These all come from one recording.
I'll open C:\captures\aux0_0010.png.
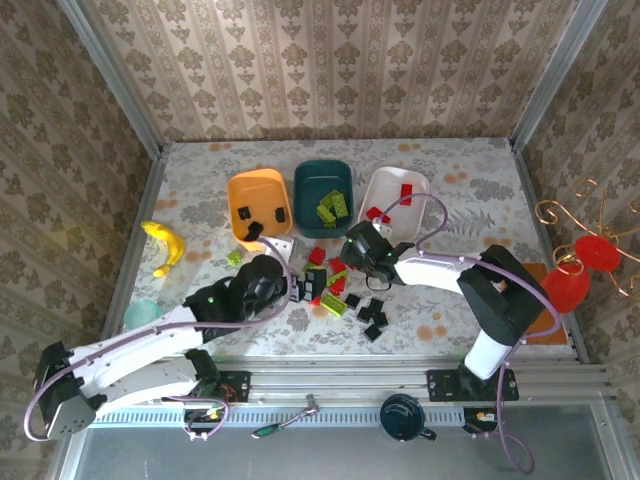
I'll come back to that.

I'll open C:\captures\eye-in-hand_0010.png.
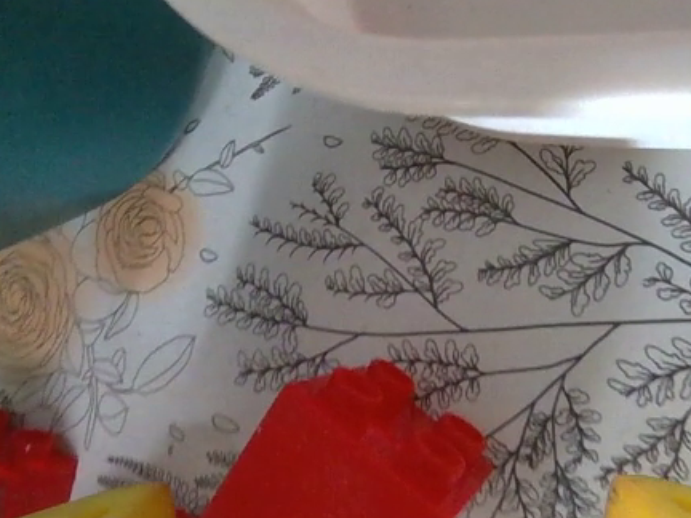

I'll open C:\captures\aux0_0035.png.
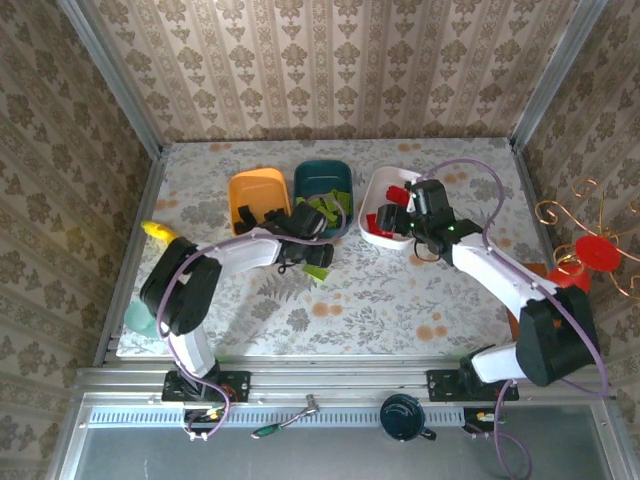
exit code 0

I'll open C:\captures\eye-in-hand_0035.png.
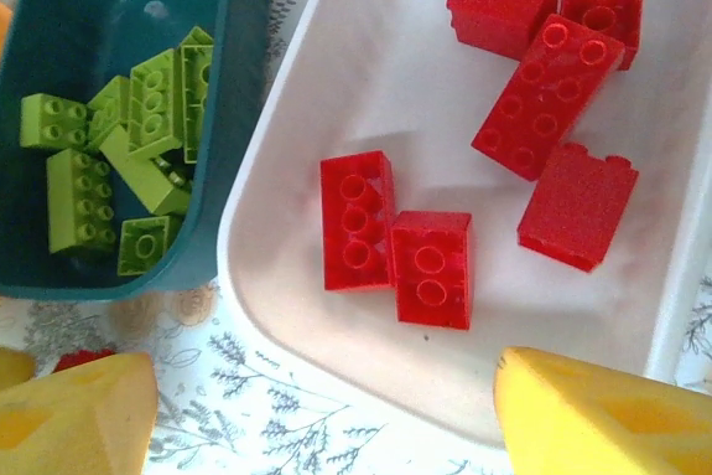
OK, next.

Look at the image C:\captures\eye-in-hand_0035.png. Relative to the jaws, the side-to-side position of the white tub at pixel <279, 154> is 1.8 centimetres left.
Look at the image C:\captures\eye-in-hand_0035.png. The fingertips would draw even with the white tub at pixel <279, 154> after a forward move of 13.7 centimetres.
